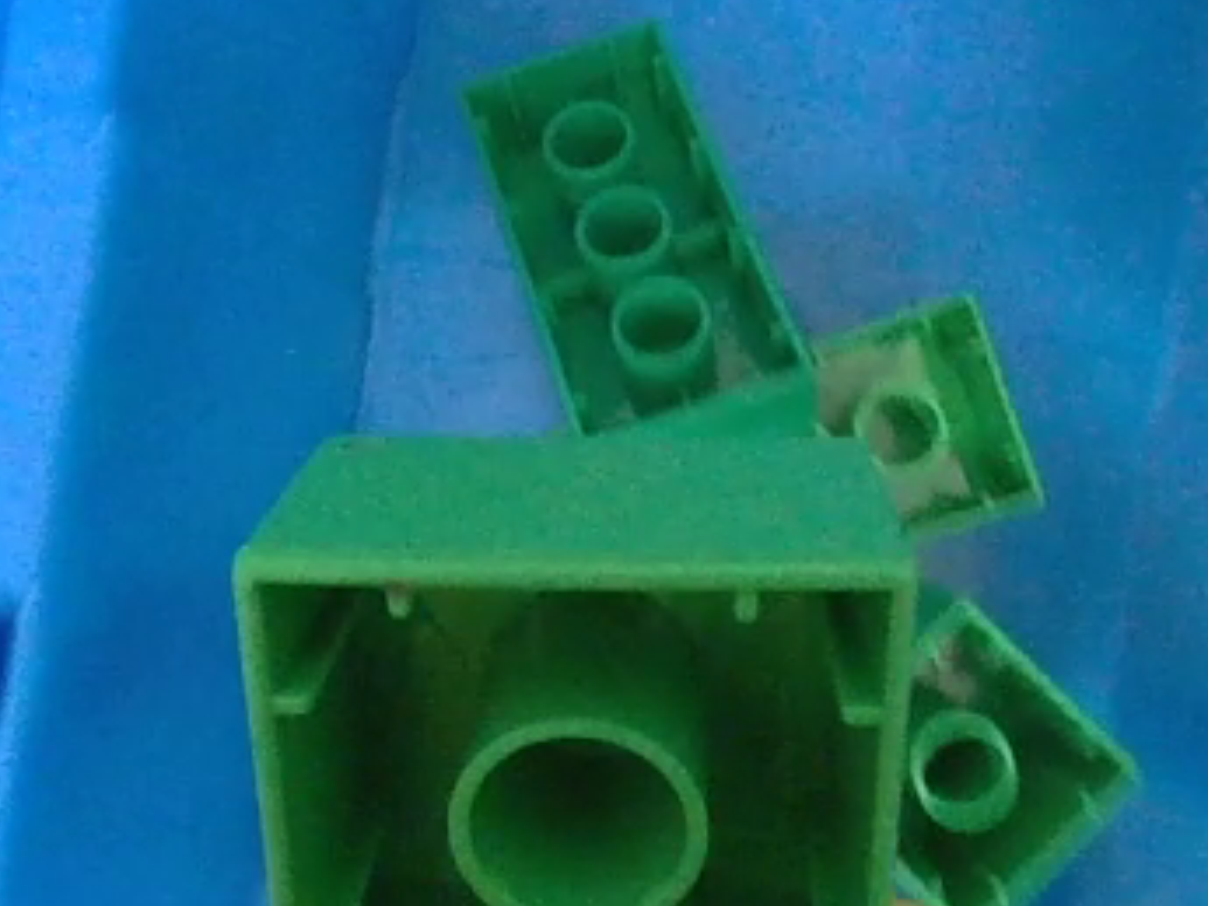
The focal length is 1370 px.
If someone wrongly assumed the green lego at column 579, row 690 and the green brick at column 656, row 306 were equally far from the camera, would they overestimate or underestimate how big the green lego at column 579, row 690 is compared with the green brick at column 656, row 306?
=> overestimate
At a constant speed, which of the green lego at column 579, row 690 or the green brick at column 656, row 306 would the camera reach sooner if heading straight for it?
=> the green lego
